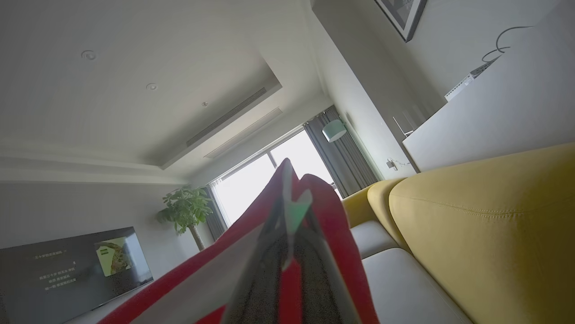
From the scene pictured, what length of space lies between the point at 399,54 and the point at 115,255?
10.052 feet

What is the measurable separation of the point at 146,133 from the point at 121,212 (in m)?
0.970

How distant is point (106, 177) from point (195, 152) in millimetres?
1052

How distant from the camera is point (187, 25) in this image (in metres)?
1.691

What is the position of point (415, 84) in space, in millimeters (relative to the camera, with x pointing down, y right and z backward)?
(-469, 792, -1367)

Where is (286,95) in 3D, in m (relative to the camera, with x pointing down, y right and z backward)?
(-0.857, -0.006, -2.945)

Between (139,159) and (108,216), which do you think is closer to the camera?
(108,216)

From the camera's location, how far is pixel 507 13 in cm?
62.8

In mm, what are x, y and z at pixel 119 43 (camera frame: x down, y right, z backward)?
(-852, -1229, -1579)

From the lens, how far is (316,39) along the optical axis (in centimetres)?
203.9

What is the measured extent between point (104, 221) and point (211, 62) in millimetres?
2041

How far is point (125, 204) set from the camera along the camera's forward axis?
103.72 inches

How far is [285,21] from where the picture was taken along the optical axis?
6.482ft

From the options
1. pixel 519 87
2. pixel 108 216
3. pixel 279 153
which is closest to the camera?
pixel 519 87

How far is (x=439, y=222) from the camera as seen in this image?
56.9 cm

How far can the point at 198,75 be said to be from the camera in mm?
2155

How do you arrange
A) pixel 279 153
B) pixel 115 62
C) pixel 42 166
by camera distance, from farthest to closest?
pixel 279 153
pixel 42 166
pixel 115 62

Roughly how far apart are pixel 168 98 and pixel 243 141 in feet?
4.500

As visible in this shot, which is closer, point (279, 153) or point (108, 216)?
point (108, 216)

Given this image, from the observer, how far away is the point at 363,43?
1.516m

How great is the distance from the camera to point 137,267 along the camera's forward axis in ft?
7.667

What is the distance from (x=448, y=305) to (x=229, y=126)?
2.783 meters

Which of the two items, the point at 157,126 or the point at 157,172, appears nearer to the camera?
the point at 157,126
